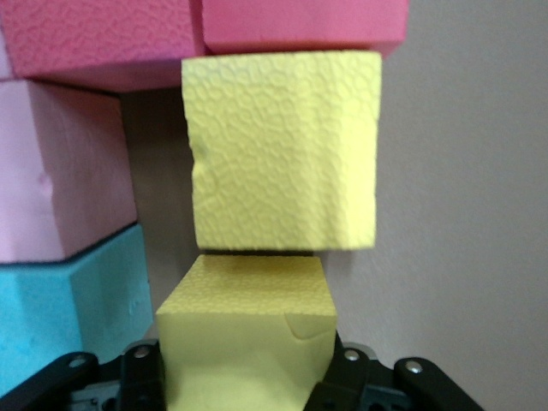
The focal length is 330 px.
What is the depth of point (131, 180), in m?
0.168
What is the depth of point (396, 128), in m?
0.154
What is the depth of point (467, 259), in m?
0.166
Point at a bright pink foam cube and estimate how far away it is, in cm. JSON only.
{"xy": [121, 46], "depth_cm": 10.2}
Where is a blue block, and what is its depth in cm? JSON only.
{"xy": [84, 303], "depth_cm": 12.8}
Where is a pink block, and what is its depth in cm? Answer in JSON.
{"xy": [67, 192], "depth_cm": 12.2}
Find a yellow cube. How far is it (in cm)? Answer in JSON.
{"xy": [248, 323], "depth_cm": 10.7}
